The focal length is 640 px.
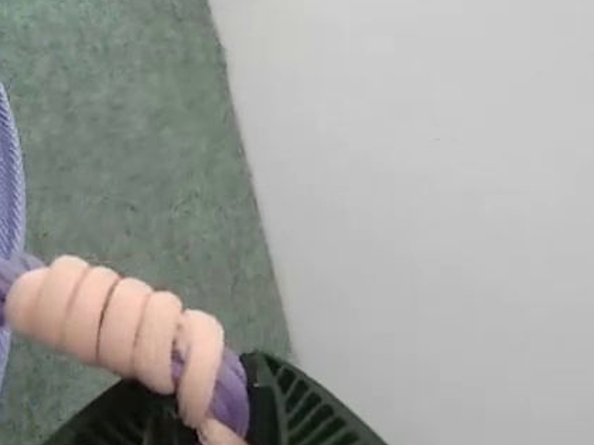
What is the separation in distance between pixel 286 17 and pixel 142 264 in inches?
9.36

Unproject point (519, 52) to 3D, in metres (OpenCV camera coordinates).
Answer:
(0.144, -0.109, 0.428)

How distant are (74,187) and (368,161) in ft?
0.721

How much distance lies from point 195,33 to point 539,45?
0.921 ft

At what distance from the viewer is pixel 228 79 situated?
577 mm

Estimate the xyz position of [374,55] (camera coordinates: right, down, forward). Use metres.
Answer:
(0.058, -0.125, 0.491)

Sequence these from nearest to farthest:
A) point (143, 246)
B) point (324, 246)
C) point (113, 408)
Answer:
point (113, 408)
point (143, 246)
point (324, 246)

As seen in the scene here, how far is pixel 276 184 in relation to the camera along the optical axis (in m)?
0.559

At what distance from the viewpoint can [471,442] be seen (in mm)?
472

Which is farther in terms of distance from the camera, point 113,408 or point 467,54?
point 467,54

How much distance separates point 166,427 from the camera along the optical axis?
0.103m

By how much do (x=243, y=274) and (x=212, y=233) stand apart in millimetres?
46

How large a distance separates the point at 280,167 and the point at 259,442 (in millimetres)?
456

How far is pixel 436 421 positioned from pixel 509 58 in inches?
10.55

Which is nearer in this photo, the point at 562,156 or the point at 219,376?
the point at 219,376

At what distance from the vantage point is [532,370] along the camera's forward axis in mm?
439

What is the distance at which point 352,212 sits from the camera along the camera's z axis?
1.690 feet

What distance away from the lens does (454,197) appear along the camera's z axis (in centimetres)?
46.2

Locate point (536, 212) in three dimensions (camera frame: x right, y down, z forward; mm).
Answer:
(157, -6, 428)

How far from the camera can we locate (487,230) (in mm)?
449

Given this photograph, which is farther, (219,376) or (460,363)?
(460,363)

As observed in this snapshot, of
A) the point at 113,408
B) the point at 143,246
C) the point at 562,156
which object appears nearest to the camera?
the point at 113,408

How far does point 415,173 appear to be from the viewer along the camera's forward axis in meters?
0.479
